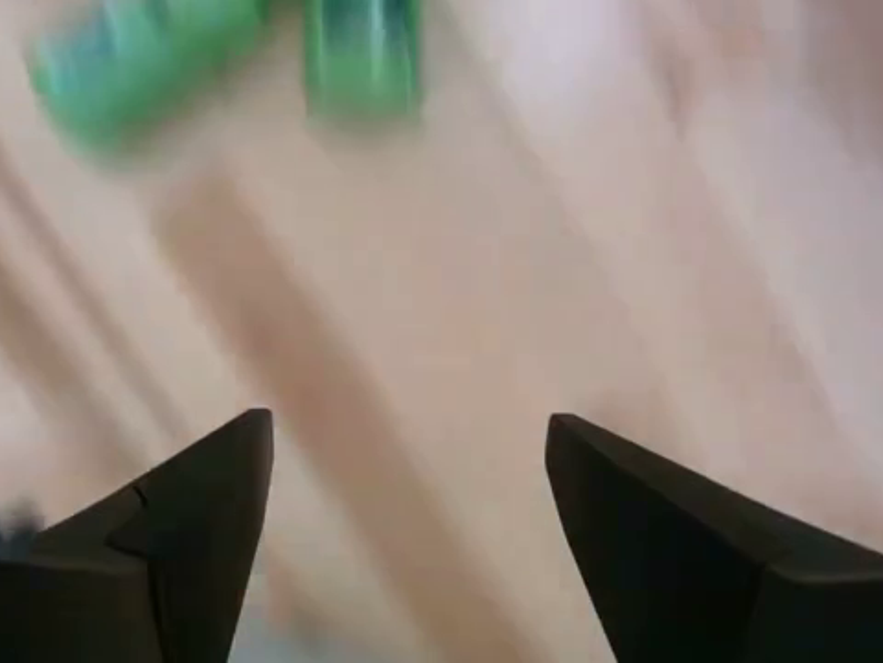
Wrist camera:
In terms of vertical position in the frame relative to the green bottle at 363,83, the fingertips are further down.
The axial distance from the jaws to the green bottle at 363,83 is 12cm.
